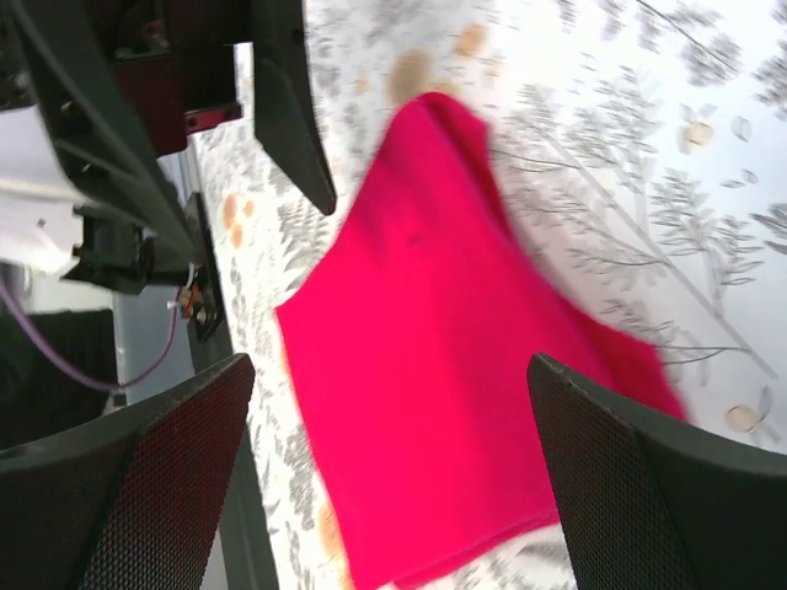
Could you estimate how far the floral cloth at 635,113 is from the fingertips of the gripper? Answer in a sentence. The separation between the fingertips and the floral cloth measures 152mm.
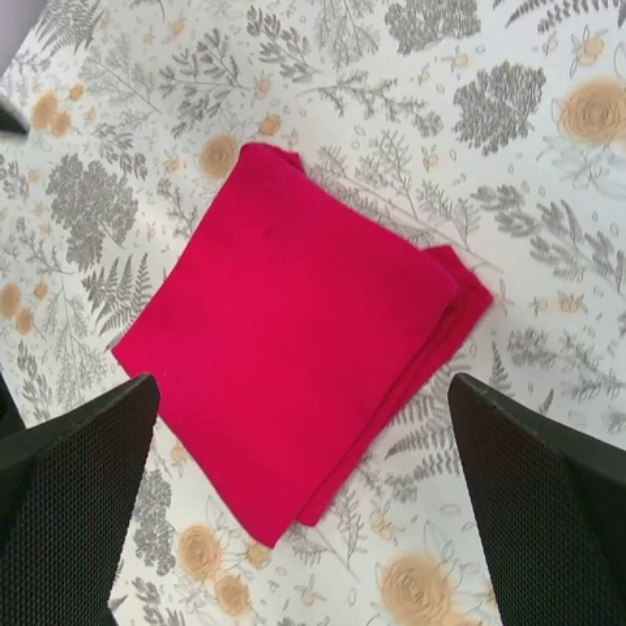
Could you estimate how far the floral cloth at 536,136 is from the fingertips of the gripper? Answer in a sentence. The separation between the fingertips and the floral cloth measures 262mm.
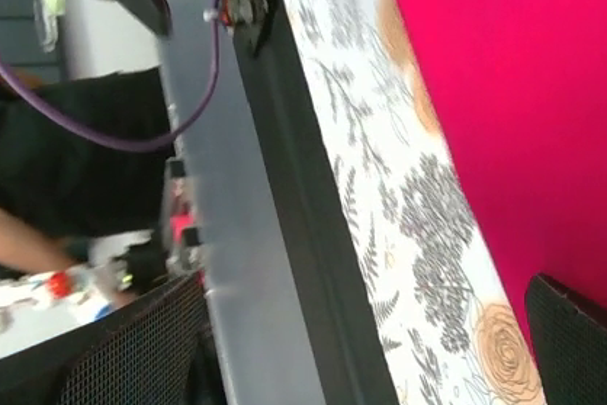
Could you estimate how far the floral cloth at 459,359 is from the fingertips of the gripper? Answer in a sentence. The separation between the fingertips and the floral cloth measures 112mm.
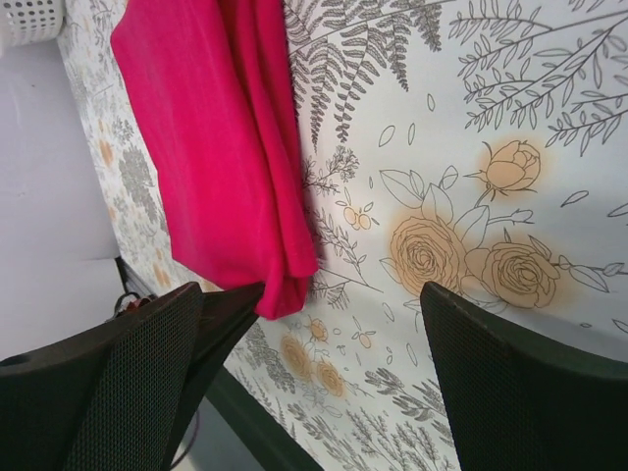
Could you estimate how far the floral cloth at 461,122 is from the fingertips of the gripper? Answer in a sentence. The separation between the fingertips and the floral cloth at 461,122 measures 84mm.
